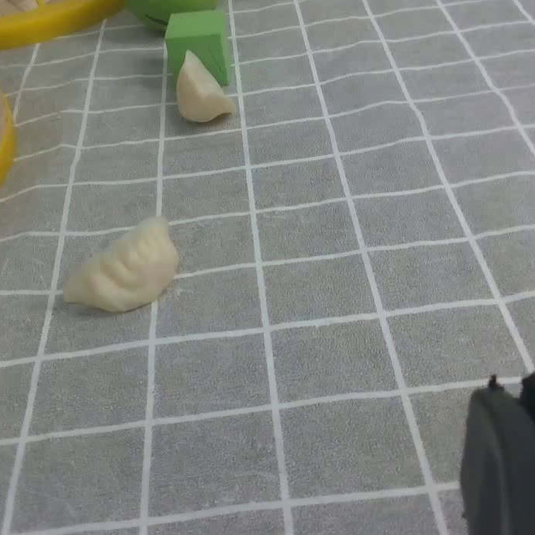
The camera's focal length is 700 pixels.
Tell me the width of the cream dumpling in the real world.
(A) 3.0 cm (B) 1.4 cm
A

Okay, and how long is the cream dumpling?
(A) 4.8 cm (B) 22.5 cm (C) 10.4 cm
A

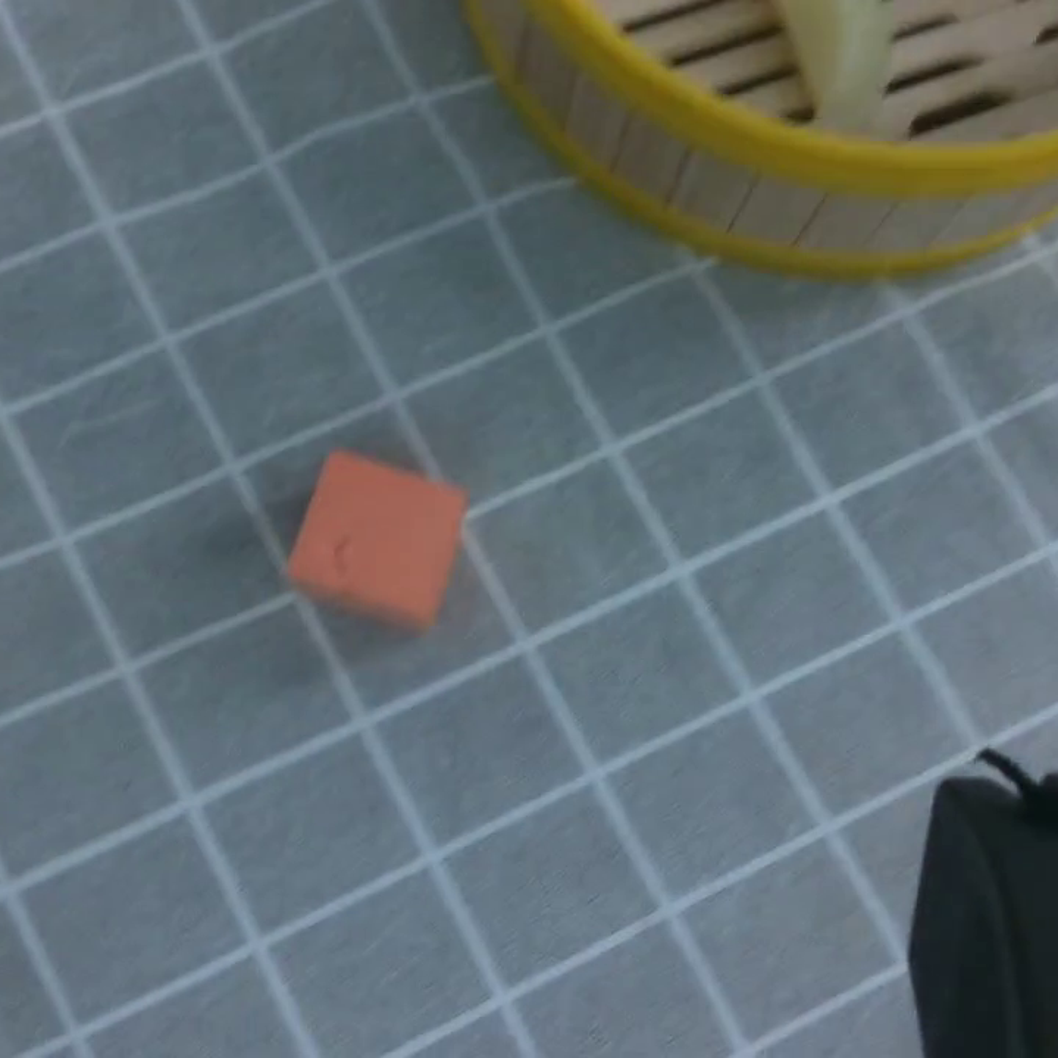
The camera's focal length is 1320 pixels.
Tell me the width of the orange cube in the real world.
(A) 1.7 cm (B) 1.1 cm (C) 3.9 cm (D) 2.6 cm
C

